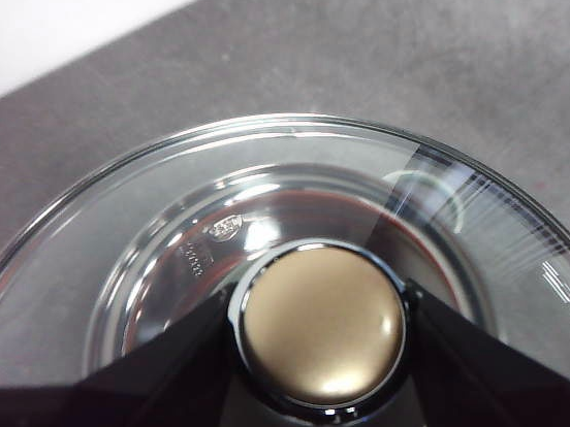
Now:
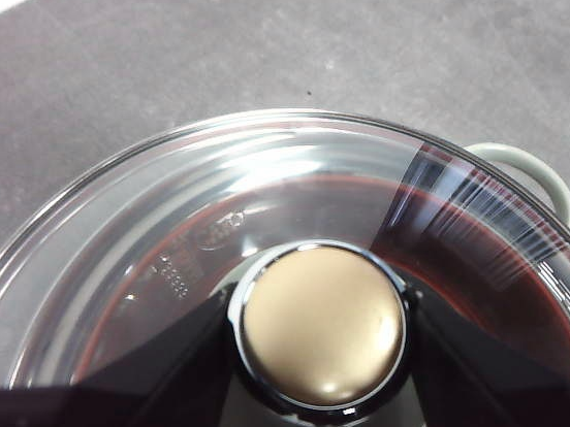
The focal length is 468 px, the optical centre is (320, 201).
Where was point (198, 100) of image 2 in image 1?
hidden
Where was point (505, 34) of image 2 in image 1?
[453, 87]
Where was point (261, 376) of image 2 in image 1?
moved
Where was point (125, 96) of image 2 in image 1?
[154, 134]
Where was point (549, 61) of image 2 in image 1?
[486, 108]
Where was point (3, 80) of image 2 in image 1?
[58, 121]
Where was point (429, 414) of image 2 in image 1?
on the gripper
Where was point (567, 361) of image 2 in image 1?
hidden
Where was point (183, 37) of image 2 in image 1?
[199, 89]
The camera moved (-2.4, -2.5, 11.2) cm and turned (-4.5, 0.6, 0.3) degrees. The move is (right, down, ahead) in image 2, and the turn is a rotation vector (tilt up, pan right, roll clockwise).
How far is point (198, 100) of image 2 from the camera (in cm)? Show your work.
Match in image 1: hidden, so can't triangulate
Estimated depth ≈ 41.4 cm
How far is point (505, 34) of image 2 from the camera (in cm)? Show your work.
Match in image 1: (453, 87)
Lens distortion: small
Without the rotation = (453, 87) rotated by (4.5, -0.6, -0.3) degrees = (450, 47)
Shift in x = 450 - 505 = -55 px
Pixels from centre = 450 - 320 = 130 px
Depth = (focal length * move right - pixels from centre * move ahead) / shift = (468 * (-2.4) - 130 * 11.2) / (-55) = (-1123.2 - 1456) / (-55) = -2579.2 / (-55) = 46.9 cm
